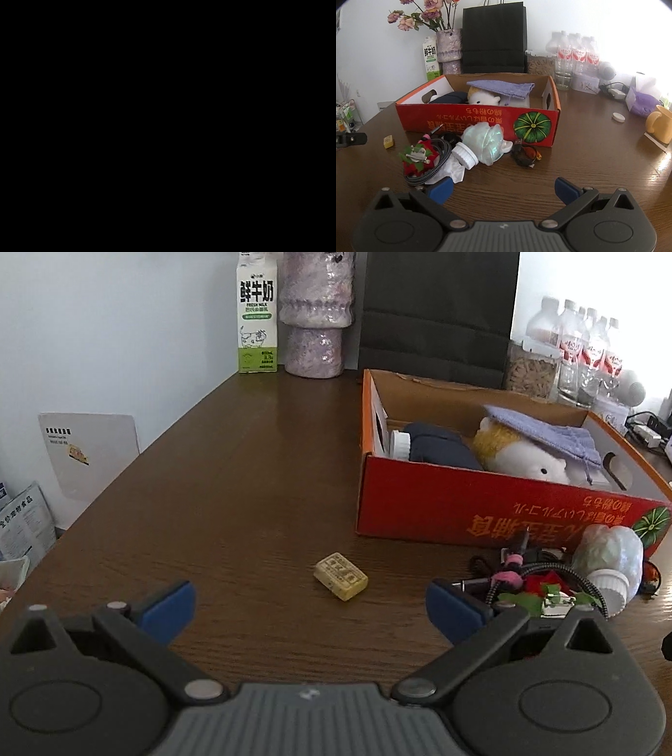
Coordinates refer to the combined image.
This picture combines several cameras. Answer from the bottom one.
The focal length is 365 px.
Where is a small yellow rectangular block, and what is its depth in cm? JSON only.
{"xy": [340, 575], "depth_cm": 23.4}
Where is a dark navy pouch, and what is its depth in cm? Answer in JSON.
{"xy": [442, 450], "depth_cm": 32.0}
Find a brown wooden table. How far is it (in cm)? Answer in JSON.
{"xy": [227, 479], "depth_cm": 34.9}
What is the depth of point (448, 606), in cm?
11.4
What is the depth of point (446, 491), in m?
0.24
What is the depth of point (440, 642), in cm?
20.5
